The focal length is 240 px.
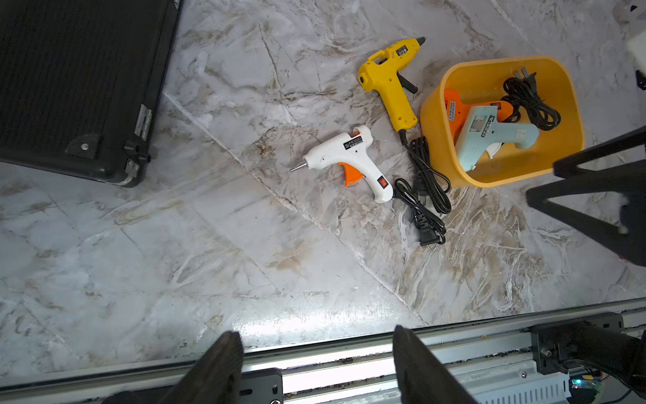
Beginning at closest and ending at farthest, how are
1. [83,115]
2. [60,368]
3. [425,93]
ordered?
[83,115], [60,368], [425,93]

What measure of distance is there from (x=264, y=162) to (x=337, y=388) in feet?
0.987

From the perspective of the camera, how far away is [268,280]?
12.09 inches

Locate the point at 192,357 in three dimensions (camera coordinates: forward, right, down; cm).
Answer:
(27.8, -15.8, 17.5)

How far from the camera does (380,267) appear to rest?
1.136 ft

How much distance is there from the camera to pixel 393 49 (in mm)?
357

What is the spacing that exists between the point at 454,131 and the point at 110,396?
54.2 centimetres

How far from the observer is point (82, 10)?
0.769ft

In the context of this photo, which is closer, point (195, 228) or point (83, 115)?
point (83, 115)

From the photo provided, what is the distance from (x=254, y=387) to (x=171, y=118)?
12.94 inches

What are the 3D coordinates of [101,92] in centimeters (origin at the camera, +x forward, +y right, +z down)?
(23.0, -21.8, -10.0)

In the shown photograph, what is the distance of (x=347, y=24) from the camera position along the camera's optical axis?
371 millimetres

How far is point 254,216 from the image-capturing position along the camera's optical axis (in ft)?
1.020

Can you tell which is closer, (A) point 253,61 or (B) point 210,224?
(B) point 210,224

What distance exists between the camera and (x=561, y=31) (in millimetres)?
480

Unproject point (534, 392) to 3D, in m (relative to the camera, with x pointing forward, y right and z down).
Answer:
(0.386, 0.344, 0.290)

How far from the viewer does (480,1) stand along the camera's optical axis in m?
0.438

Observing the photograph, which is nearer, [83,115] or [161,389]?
[83,115]

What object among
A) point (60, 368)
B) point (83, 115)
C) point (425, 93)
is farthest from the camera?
point (425, 93)

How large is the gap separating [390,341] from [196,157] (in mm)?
356

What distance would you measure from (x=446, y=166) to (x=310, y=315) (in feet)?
0.894

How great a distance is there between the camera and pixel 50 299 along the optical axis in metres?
0.251

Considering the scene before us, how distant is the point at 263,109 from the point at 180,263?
215mm
